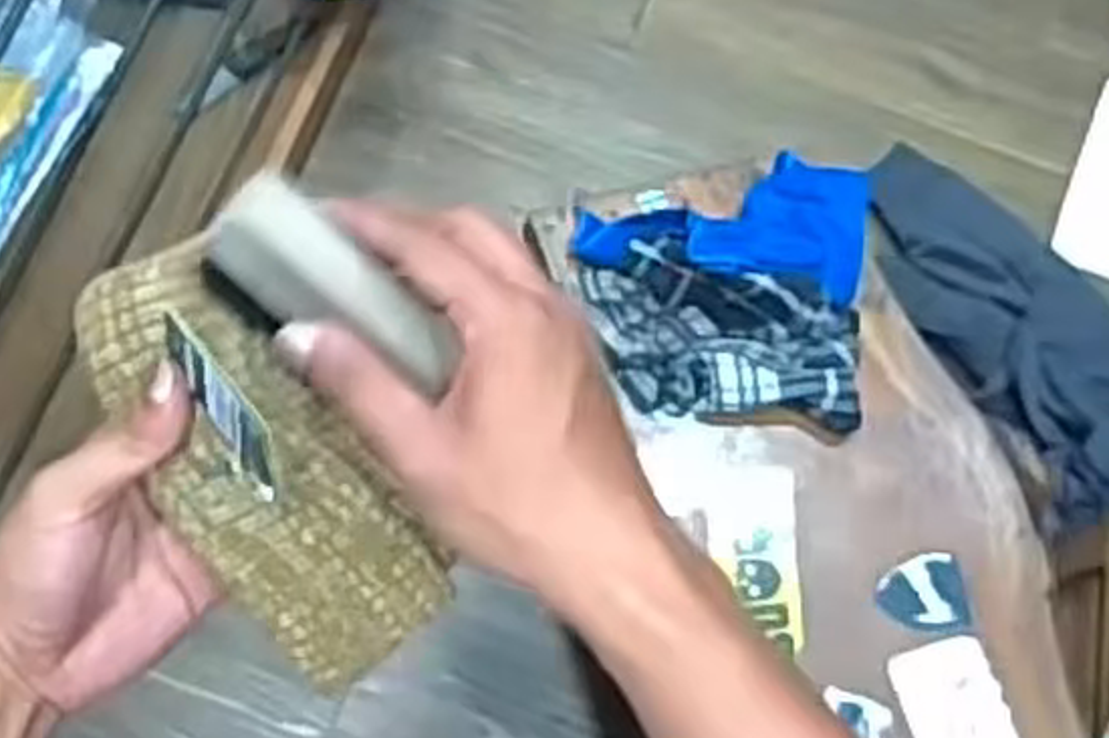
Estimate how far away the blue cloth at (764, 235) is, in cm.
110.8
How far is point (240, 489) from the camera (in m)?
0.508
